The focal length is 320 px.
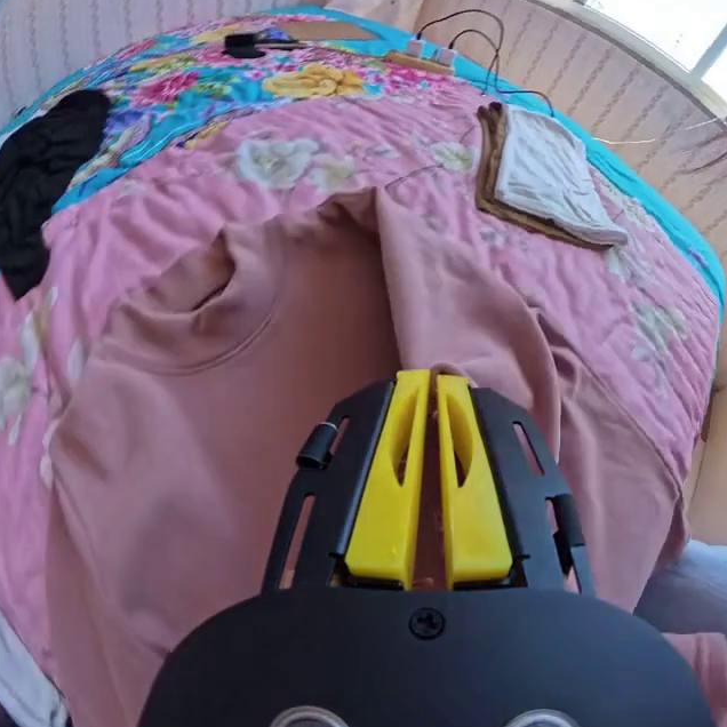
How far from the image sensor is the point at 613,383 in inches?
11.83

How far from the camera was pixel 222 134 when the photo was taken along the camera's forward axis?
1.397 ft

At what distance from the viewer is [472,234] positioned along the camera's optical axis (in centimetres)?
38.7

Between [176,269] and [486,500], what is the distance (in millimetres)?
342

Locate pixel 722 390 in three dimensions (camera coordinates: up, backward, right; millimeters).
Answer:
(-141, -1019, 1965)

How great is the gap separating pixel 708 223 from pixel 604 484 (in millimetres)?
1562

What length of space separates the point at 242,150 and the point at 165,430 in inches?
14.68

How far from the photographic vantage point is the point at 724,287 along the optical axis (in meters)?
0.481

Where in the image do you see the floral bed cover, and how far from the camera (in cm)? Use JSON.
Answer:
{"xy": [229, 156], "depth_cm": 38.4}

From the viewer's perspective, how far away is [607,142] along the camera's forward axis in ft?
3.197

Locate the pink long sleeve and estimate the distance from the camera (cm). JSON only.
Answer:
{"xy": [264, 349], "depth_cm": 28.8}

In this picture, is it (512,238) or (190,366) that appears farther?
(512,238)

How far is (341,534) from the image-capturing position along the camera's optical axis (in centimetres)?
6.7

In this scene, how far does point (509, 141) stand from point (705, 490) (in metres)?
1.627

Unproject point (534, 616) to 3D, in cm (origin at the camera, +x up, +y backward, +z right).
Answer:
(-4.5, -4.0, 2.7)

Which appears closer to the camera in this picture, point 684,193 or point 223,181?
point 223,181

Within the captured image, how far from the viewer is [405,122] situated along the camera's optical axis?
0.497m

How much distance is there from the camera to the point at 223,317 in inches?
10.85

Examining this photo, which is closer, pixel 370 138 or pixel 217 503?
pixel 217 503
